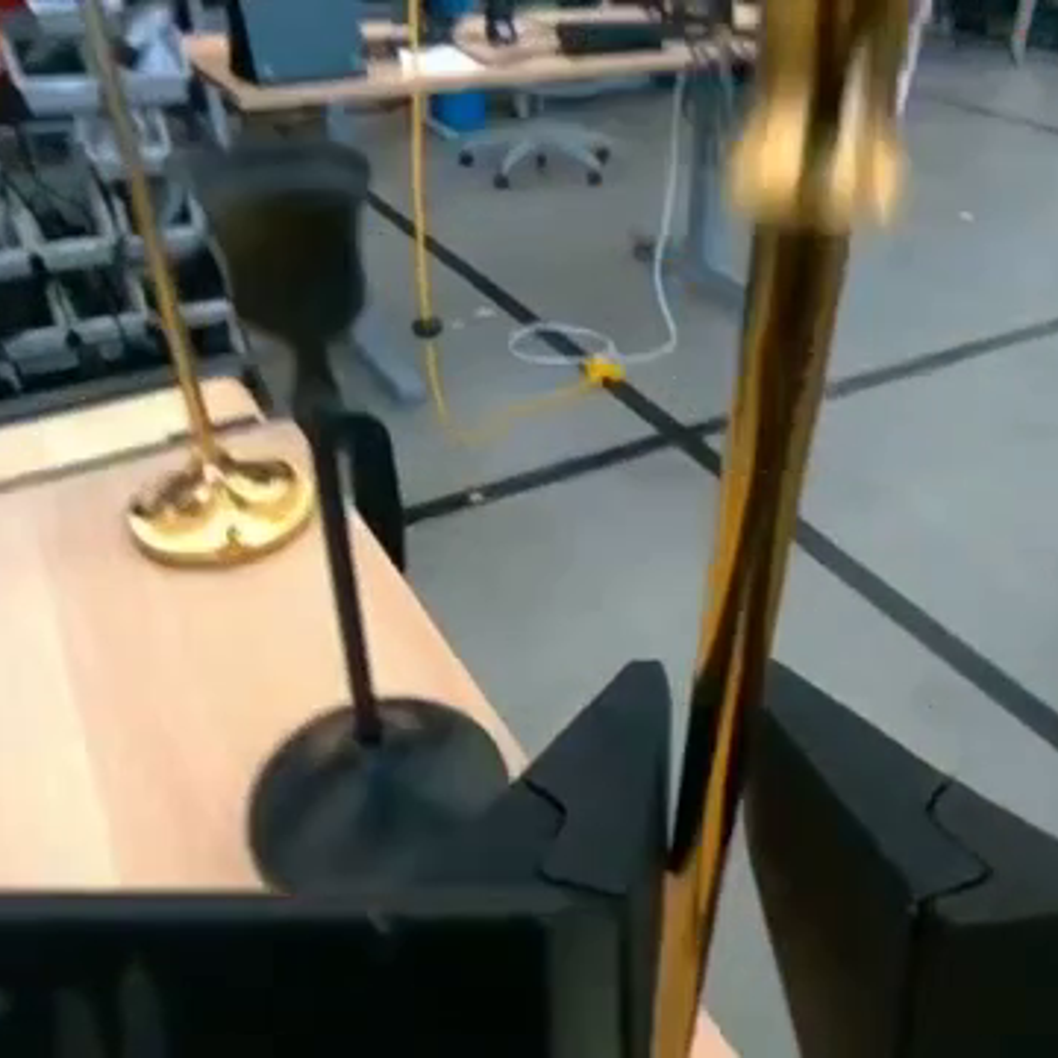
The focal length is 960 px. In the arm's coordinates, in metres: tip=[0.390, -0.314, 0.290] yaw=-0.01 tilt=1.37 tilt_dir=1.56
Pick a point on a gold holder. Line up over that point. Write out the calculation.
Gold holder: pixel (221, 512)
Spot straight below the gripper: below the picture
Error right in the picture ≈ -0.150 m
Error up in the picture ≈ 0.218 m
Picture right, in the arm's axes = (cos(yaw), sin(yaw)) = (cos(-0.01), sin(-0.01)) = (1.000, -0.010)
Picture up, in the arm's axes = (-sin(yaw), cos(yaw)) = (0.010, 1.000)
Move = error right · picture right + error up · picture up = -0.150 · (1.000, -0.010) + 0.218 · (0.010, 1.000) = (-0.148, 0.220) m
Target = tip + move = (0.390, -0.314) + (-0.148, 0.220) = (0.242, -0.094) m
Distance to move = √((-0.148)² + 0.220²) = 0.265 m
Lined up already (within 0.02 m)? 0.265 ≥ 0.02, so no
